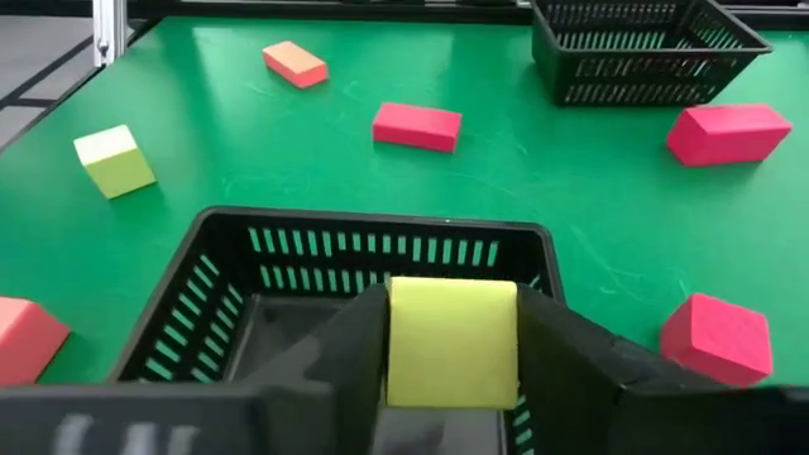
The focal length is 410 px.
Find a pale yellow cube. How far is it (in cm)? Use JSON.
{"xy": [110, 157], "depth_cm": 24.4}
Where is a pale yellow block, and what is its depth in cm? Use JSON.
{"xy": [453, 315], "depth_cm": 9.4}
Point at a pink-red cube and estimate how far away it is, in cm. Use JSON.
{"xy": [408, 125], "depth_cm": 29.1}
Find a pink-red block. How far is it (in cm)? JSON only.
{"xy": [714, 335], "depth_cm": 16.6}
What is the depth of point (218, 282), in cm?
18.3
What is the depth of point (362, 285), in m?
0.201
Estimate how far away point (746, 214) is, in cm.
25.0
